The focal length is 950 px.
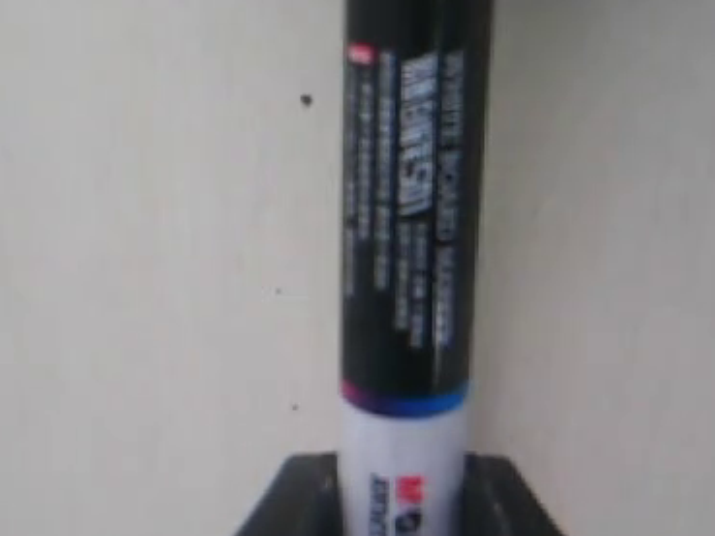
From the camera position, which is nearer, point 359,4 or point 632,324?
point 359,4

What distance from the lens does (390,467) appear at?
9.5cm

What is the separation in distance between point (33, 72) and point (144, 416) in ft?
0.185

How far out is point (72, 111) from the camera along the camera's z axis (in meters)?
0.144

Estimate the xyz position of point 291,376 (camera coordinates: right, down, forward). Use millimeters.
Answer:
(-10, 16, 141)

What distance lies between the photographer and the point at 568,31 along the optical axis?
0.347 feet

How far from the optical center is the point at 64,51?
0.141 m

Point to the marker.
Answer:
[405, 223]

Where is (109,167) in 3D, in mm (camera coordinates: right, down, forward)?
(-37, -15, 144)

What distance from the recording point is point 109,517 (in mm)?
170

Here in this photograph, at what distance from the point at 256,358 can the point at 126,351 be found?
0.082ft

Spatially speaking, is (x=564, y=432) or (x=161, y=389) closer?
(x=564, y=432)

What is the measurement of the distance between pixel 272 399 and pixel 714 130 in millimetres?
75

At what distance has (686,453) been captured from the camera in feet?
0.377

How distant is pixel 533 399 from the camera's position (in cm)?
12.3

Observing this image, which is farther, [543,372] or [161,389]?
[161,389]

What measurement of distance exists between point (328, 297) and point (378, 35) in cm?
5.8

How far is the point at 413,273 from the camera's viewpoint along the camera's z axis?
8.7cm
